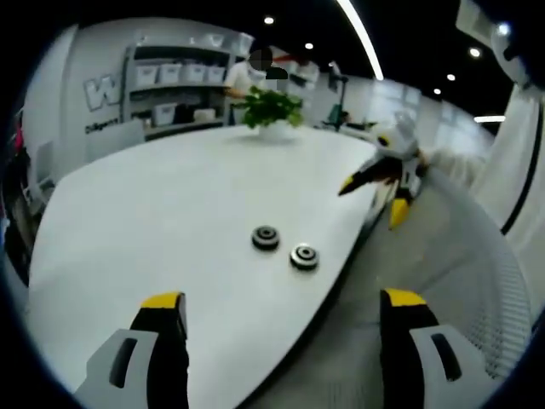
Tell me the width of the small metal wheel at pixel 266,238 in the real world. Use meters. 0.040
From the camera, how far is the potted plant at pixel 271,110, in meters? 0.801
